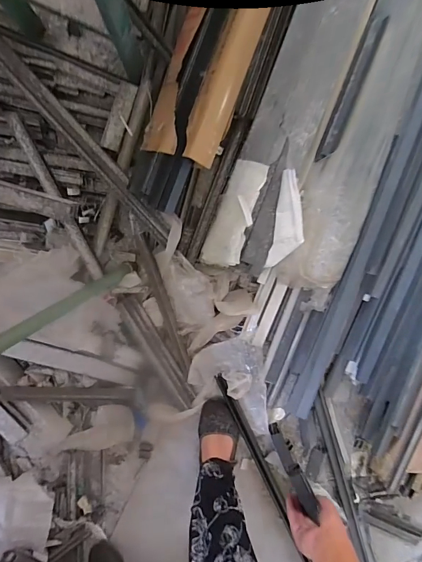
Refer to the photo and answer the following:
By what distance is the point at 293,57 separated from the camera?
69.3 centimetres

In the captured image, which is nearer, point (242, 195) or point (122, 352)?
point (242, 195)

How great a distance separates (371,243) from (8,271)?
722mm

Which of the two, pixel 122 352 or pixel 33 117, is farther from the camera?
pixel 122 352

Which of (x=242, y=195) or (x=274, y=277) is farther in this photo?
(x=274, y=277)

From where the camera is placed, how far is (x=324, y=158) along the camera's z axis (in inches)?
30.67

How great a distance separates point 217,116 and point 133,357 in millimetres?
560

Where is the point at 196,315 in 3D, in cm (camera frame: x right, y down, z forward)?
(-3.3, 7.8, 79.7)

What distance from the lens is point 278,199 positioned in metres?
0.72

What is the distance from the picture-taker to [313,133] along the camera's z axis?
27.85 inches

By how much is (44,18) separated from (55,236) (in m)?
0.45

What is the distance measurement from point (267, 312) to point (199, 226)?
25.6 cm

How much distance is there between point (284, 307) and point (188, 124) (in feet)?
1.47

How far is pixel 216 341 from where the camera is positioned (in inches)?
32.21

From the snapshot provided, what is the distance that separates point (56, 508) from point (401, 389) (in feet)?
2.90

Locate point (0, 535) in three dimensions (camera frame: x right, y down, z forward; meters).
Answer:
(-0.486, 0.588, 0.811)

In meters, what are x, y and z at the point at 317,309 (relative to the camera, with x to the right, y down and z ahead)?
(0.245, 0.066, 0.811)

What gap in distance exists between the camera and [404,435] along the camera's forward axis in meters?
0.81

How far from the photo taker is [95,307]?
2.556 ft

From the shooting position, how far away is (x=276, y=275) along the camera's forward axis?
31.55 inches

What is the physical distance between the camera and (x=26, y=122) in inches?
27.66
